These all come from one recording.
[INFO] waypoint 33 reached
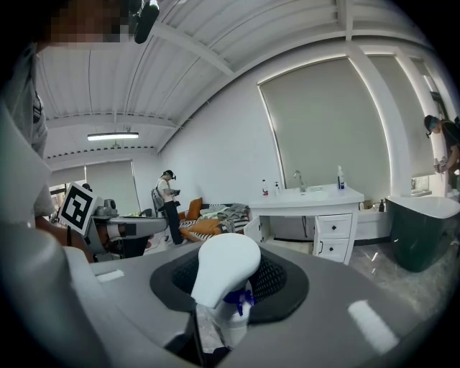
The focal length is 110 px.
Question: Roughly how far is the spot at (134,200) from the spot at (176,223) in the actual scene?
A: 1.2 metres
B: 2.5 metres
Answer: B

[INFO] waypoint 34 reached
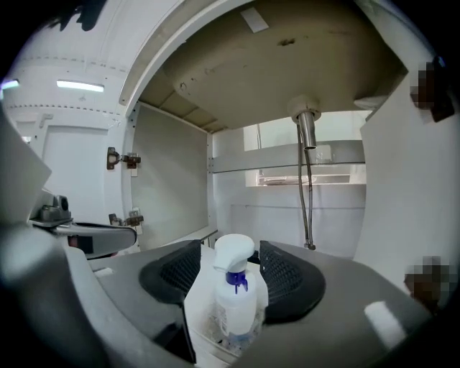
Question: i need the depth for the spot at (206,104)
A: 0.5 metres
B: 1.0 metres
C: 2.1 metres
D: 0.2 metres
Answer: D

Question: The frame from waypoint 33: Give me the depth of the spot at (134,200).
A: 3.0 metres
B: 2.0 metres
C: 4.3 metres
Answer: A

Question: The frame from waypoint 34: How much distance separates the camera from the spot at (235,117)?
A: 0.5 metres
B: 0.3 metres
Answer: B

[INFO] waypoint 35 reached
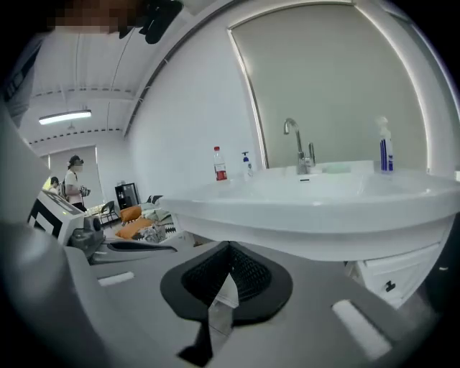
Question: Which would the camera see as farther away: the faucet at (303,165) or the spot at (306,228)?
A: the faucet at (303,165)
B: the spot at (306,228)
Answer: A

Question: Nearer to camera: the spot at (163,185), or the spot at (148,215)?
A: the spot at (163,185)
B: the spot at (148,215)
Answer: B

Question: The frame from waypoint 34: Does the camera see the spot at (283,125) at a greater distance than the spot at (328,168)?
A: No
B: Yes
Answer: B

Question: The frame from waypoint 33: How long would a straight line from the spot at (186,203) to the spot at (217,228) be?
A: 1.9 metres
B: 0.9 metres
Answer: A

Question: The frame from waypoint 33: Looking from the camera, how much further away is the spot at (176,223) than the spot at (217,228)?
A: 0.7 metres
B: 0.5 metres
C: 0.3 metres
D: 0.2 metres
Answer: A

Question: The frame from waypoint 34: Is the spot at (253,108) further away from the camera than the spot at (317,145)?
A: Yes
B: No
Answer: B

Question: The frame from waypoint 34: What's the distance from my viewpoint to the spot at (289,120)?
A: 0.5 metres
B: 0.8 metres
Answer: A

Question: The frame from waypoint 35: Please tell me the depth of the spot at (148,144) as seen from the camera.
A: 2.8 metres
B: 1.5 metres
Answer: B

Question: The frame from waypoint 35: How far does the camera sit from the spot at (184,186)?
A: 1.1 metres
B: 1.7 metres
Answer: A

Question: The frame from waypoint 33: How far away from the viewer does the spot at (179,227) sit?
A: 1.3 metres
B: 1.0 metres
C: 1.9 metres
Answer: C

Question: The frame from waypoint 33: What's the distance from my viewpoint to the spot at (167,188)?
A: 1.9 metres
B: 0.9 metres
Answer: A

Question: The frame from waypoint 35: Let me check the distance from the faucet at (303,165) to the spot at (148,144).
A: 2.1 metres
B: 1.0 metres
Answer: A

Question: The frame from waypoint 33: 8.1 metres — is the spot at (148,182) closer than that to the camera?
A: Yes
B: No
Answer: A

